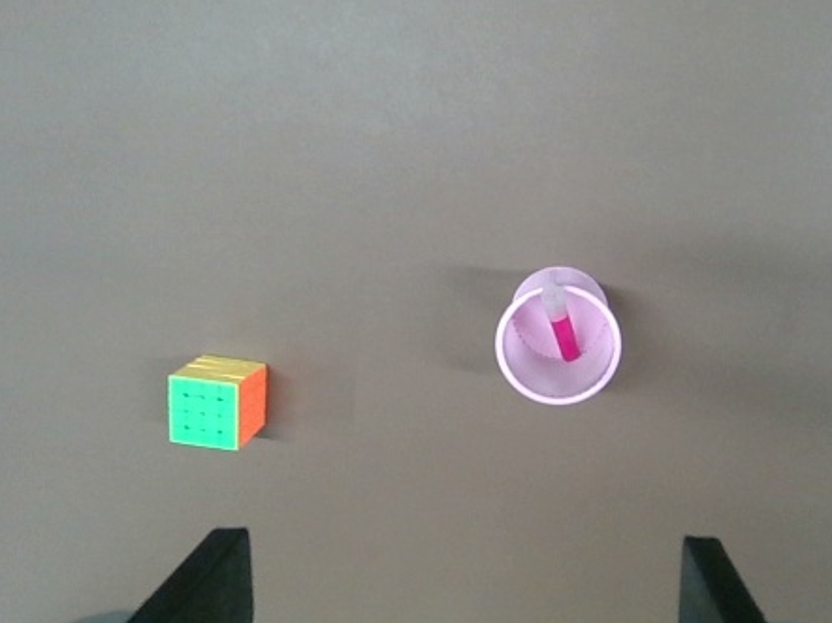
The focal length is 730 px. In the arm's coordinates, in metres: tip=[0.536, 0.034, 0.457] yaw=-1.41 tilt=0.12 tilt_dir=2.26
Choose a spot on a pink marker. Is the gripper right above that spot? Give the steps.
Pink marker: at (554, 296)
Spot straight below the gripper: (550, 316)
Error right in the picture ≈ 0.003 m
Error up in the picture ≈ 0.015 m
Picture right, in the arm's axes = (cos(yaw), sin(yaw)) = (cos(-1.41), sin(-1.41)) = (0.160, -0.987)
Picture up, in the arm's axes = (-sin(yaw), cos(yaw)) = (0.987, 0.160)
Move = error right * picture right + error up * picture up = 0.003 * (0.160, -0.987) + 0.015 * (0.987, 0.160) = (0.015, -0.001) m
New position = tip + move = (0.536, 0.034) + (0.015, -0.001) = (0.551, 0.033) m
Distance to move = sqrt(0.015^2 + (-0.001)^2) = 0.015 m
Lined up (within 0.02 m)? 0.015 < 0.02, so yes
